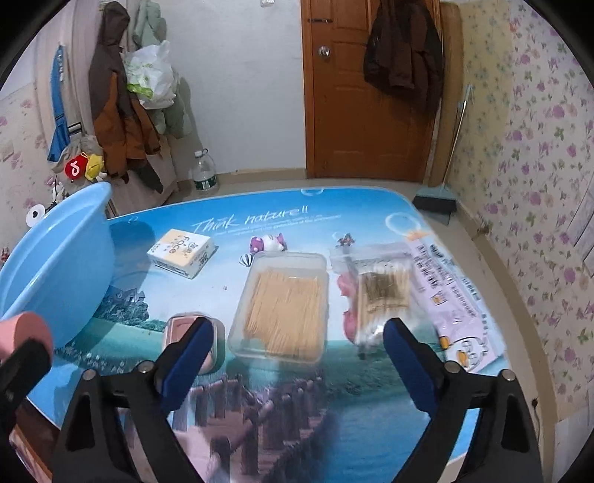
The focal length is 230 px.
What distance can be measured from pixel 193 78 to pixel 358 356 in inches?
65.08

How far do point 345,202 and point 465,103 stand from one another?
1.295 meters

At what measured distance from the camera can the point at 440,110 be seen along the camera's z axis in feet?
3.509

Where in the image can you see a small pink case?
(189, 323)

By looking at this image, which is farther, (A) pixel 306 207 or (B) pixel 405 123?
(B) pixel 405 123

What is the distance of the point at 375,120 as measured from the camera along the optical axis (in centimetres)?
124.5

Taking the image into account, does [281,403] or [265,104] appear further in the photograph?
[265,104]

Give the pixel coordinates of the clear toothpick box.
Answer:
(284, 307)

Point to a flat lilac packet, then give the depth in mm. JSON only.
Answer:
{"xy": [453, 294], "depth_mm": 171}

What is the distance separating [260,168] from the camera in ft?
5.037

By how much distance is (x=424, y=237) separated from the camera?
241mm

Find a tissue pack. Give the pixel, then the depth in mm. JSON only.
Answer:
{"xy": [182, 253], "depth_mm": 208}

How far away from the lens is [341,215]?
28.5 centimetres

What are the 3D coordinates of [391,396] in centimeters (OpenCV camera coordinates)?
(6.4, 9.7, 12.4)

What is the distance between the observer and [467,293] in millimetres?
169

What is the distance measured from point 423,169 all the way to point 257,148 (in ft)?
4.088

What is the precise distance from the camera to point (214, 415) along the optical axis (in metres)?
0.118

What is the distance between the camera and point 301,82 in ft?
3.601

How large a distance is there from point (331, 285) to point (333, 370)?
3.12 inches

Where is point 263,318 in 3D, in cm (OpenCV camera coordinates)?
(-2.6, 4.8, 16.5)

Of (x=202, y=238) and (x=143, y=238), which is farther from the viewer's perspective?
(x=143, y=238)
